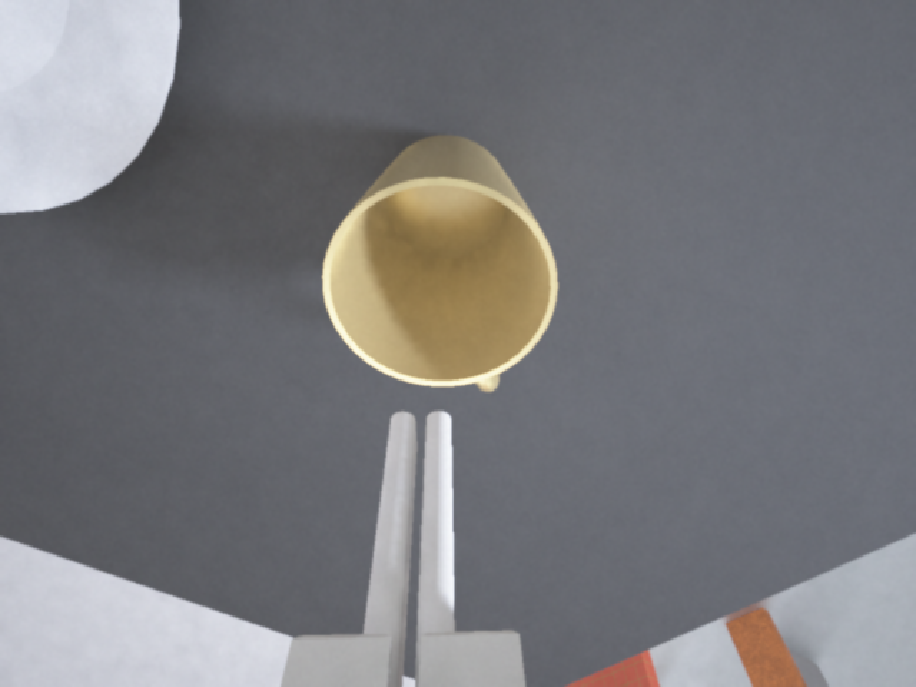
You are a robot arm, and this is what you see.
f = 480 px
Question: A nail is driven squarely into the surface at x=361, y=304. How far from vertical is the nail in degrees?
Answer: 86°

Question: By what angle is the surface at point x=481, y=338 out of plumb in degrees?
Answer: 4°

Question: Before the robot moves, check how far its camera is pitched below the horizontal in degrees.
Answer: 56°

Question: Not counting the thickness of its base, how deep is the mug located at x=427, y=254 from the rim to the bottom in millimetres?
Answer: 111 mm

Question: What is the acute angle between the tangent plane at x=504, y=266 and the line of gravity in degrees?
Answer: 5°

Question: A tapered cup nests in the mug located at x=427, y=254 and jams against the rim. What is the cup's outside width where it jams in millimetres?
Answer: 86 mm

